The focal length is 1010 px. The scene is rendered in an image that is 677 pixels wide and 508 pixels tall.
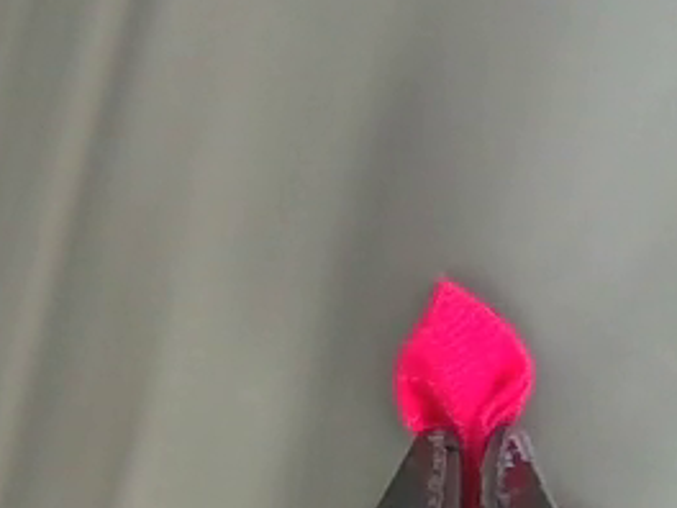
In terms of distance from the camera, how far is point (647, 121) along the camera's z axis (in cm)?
13.8

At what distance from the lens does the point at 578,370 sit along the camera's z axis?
0.466ft

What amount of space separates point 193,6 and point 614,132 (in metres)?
0.06

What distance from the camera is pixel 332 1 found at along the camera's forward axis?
0.476ft

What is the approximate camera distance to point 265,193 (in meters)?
0.15

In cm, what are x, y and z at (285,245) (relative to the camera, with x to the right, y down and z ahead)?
(-0.7, -0.1, 14.9)

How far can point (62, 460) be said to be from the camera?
6.19 inches

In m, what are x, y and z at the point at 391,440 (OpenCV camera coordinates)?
(0.008, 0.028, 0.148)

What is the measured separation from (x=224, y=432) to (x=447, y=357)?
3.7 centimetres

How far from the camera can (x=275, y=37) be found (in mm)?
147

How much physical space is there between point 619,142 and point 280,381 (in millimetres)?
60

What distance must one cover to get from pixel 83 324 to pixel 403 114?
5.7 centimetres

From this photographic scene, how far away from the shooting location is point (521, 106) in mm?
141

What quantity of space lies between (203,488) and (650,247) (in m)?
0.08

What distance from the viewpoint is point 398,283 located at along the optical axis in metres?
0.15

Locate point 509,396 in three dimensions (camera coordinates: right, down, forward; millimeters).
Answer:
(24, 20, 137)

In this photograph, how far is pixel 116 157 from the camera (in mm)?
152

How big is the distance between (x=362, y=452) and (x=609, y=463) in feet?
0.12
